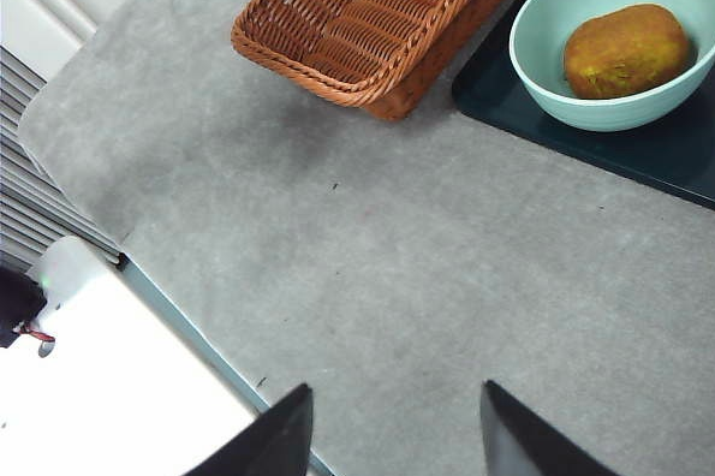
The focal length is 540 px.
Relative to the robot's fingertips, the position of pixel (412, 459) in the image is lower.
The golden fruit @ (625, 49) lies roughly 284 millimetres from the fingertips.
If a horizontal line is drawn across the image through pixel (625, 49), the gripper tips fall below it.
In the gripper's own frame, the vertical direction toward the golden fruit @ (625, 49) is up.
